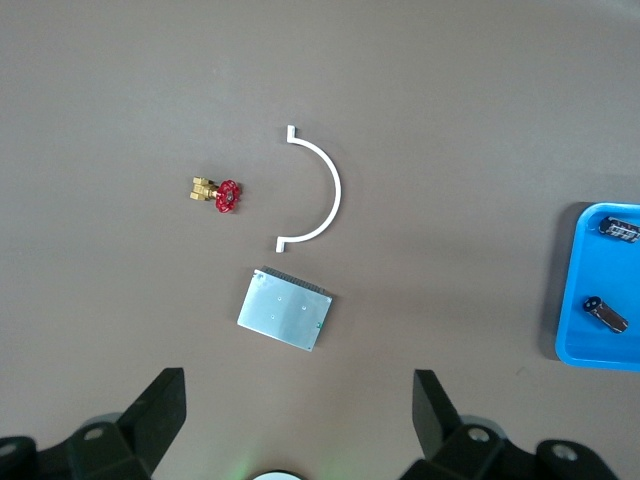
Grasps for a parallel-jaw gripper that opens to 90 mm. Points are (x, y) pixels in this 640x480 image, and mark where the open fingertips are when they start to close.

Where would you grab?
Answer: [[213, 193], [243, 207]]

